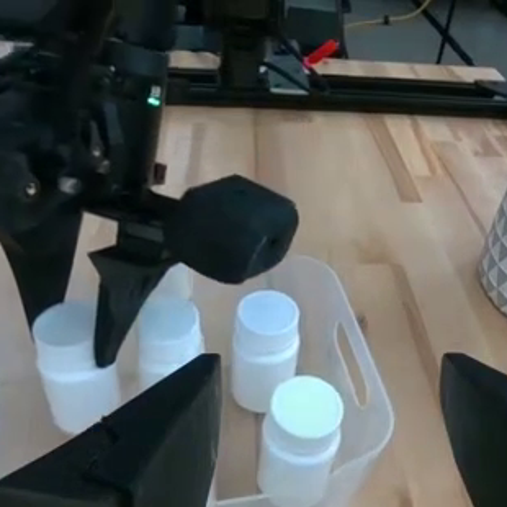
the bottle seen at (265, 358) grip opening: 3.8 centimeters.
